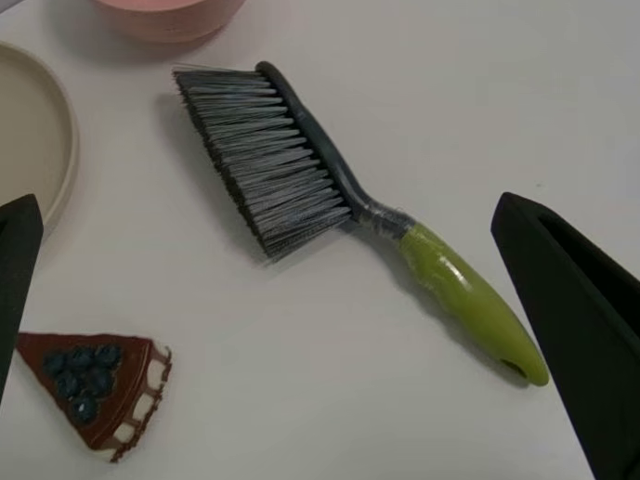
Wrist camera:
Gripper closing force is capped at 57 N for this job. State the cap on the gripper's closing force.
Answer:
57 N
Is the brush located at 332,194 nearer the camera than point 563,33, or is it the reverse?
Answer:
the brush located at 332,194
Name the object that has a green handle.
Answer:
A hand brush
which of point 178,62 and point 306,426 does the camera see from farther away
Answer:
point 178,62
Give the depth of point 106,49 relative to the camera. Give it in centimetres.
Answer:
46.9 centimetres
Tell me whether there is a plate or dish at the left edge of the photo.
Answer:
Yes, part of a round beige dish is visible at the left edge.
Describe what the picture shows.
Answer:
A brush with dark bristles and a green handle lies on a white surface near a toy-like chocolate cake slice, a beige dish and a pink bowl-like object, with dark gripper fingers at the sides.
